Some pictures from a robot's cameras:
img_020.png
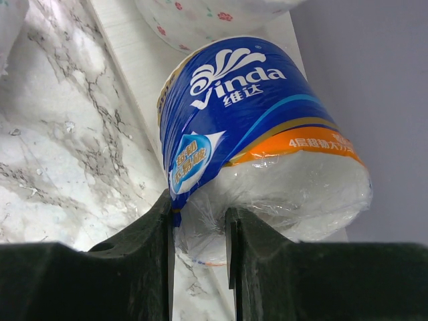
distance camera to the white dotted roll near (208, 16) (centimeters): 17.0
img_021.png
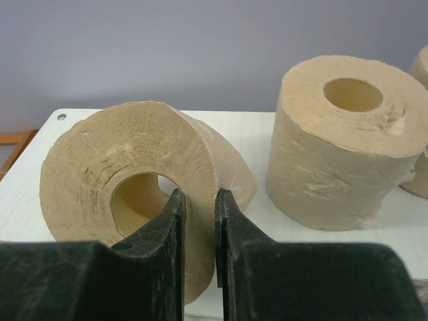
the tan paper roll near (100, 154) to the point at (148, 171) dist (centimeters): 2.6
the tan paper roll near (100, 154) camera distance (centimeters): 13.5
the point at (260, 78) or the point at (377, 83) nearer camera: point at (377, 83)
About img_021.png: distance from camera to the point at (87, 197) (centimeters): 13.8
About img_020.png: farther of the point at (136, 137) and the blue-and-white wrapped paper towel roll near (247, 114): point at (136, 137)
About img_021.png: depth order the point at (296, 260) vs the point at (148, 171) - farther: point at (148, 171)
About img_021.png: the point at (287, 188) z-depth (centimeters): 22.8
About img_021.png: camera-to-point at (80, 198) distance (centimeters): 13.8
